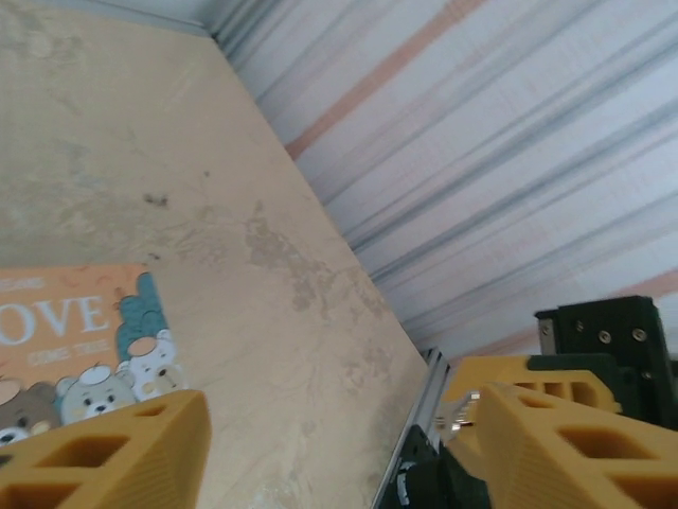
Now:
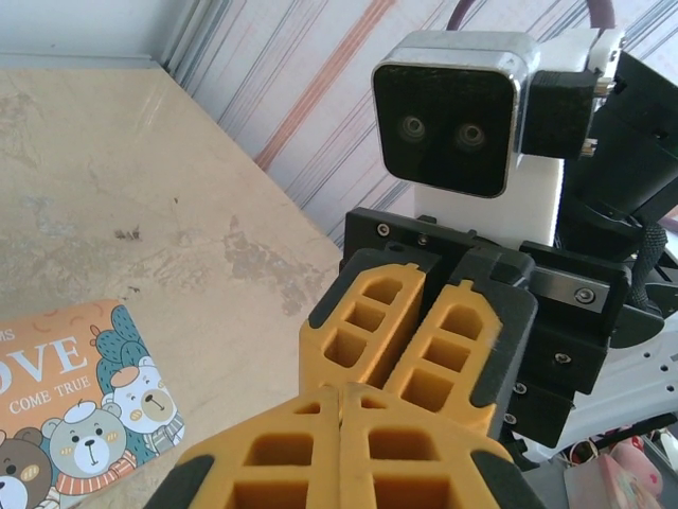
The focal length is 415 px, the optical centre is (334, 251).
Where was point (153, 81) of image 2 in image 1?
[200, 49]
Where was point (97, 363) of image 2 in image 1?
[118, 327]
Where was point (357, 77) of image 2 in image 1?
[405, 88]
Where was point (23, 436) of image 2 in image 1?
[38, 390]
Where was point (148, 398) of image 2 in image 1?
[162, 372]
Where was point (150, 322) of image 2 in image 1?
[165, 293]
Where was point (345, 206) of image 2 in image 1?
[366, 211]
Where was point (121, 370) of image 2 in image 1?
[139, 339]
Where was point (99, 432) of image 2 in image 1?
[111, 399]
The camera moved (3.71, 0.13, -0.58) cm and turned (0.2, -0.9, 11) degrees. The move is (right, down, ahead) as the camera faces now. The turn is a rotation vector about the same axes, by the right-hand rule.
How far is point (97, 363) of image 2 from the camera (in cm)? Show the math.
Match in image 1: (118, 327)
Lens distortion: small
Without the rotation = (118, 327) rotated by (-0.2, 0.9, -11) degrees = (144, 367)
Disparity in x = 144 - 97 = 47 px
Pixels from centre = 144 - 334 = -190 px
Depth = (focal length · move right - pixels from centre · move ahead) / disparity = (415 · 3.71 - (-190) · (-0.58)) / 47 = (1539.65 - 110.2) / 47 = 1429.45 / 47 = 30.4 cm
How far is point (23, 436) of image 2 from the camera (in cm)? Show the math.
Match in image 1: (38, 390)
Lens distortion: small
Without the rotation = (38, 390) rotated by (-0.2, 0.9, -11) degrees = (79, 443)
Disparity in x = 79 - 23 = 56 px
Pixels from centre = 79 - 334 = -255 px
Depth = (focal length · move right - pixels from centre · move ahead) / disparity = (415 · 3.71 - (-255) · (-0.58)) / 56 = (1539.65 - 147.9) / 56 = 1391.75 / 56 = 24.9 cm
